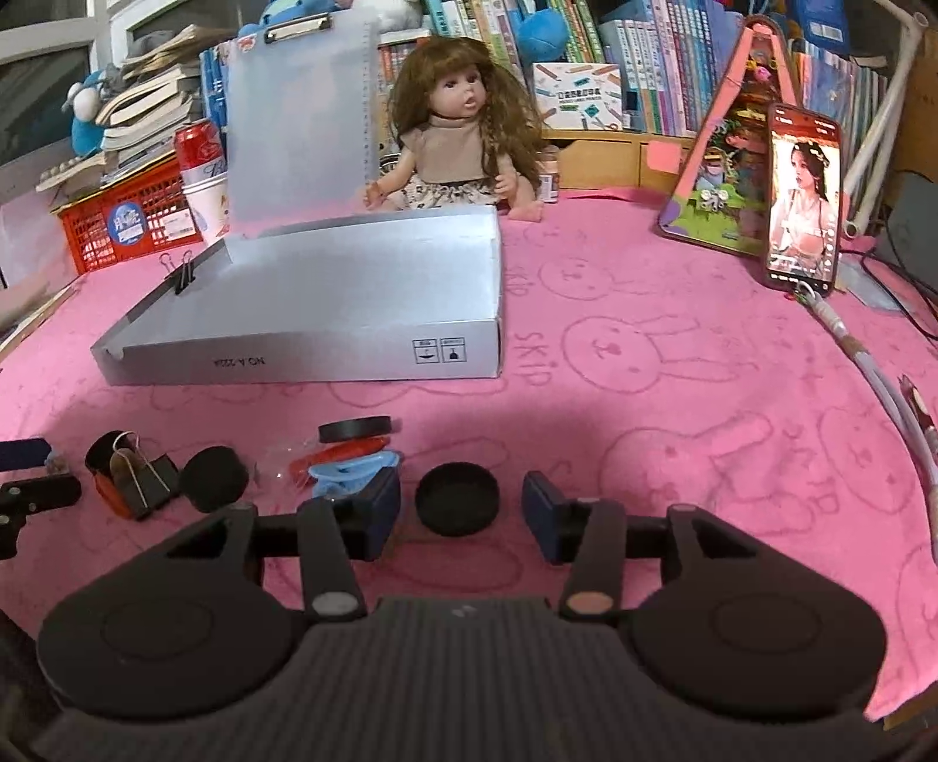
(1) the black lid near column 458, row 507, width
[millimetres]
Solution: About 33 millimetres.
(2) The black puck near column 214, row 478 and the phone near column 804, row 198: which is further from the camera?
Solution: Farther: the phone
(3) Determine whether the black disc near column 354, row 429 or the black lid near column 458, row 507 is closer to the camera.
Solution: The black lid is closer to the camera.
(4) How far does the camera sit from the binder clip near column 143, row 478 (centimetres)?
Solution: It's about 16.8 centimetres away.
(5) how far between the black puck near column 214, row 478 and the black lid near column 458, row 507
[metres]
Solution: That's roughly 0.113 metres.
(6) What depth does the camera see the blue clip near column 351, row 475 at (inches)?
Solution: The depth is 6.8 inches.
